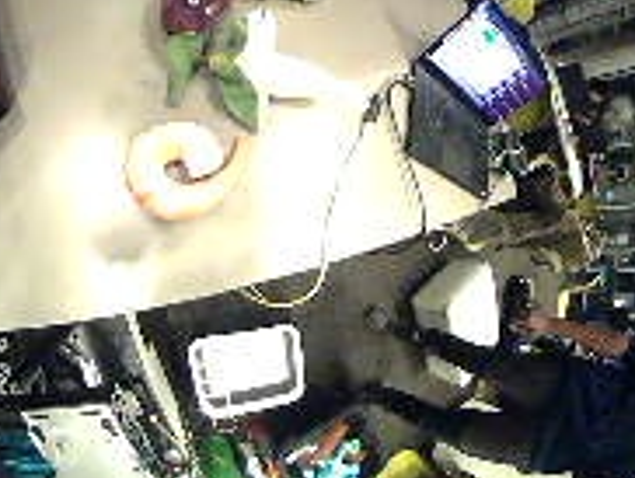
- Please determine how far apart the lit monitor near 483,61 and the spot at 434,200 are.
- 37.8 centimetres or so.
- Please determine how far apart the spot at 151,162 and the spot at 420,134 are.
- 49.4 centimetres or so.
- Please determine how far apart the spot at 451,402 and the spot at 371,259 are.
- 152.9 centimetres or so.
